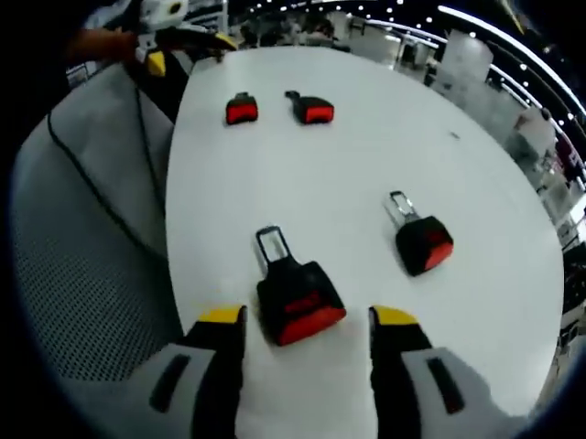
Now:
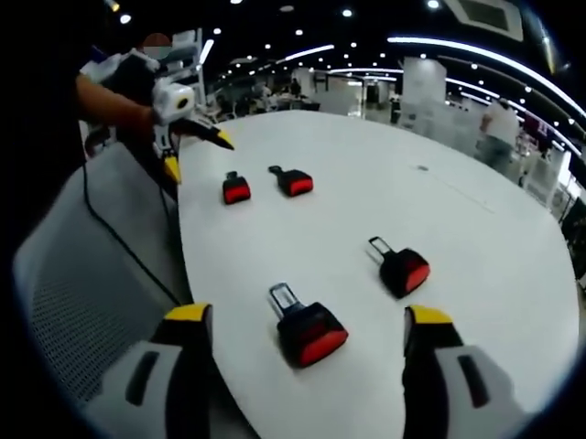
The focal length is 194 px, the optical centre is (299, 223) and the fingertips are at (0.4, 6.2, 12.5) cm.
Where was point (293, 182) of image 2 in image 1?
[310, 108]
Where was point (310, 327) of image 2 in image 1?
[299, 297]
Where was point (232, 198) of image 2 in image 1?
[235, 118]
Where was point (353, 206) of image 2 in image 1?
[376, 150]
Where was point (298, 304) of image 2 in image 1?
[289, 258]
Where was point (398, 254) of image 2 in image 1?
[421, 221]
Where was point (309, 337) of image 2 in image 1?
[295, 311]
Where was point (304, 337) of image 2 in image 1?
[289, 308]
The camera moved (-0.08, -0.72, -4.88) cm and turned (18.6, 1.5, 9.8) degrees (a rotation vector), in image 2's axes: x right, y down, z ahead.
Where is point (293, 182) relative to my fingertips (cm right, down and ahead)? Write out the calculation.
Match in image 1: (310, 108)
Lens distortion: too large to triangulate
Estimated depth ≈ 33.2 cm
Right of the camera ≈ -1.1 cm
Down from the camera ≈ -7.2 cm
From the fingertips = (right, down, depth) − fingertips = (-1.1, -7.2, 33.2) − (0.4, 6.2, 12.5) = (-1.5, -13.4, 20.7) cm
Between the fingers? no
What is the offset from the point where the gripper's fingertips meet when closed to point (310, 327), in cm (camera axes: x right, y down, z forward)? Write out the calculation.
Match in image 1: (299, 297)
Lens distortion: too large to triangulate
Estimated depth ≈ 13.9 cm
Right of the camera ≈ 0.9 cm
Down from the camera ≈ 8.3 cm
From the fingertips = (right, down, depth) − fingertips = (0.9, 8.3, 13.9) − (0.4, 6.2, 12.5) = (0.5, 2.1, 1.4) cm
Between the fingers? no
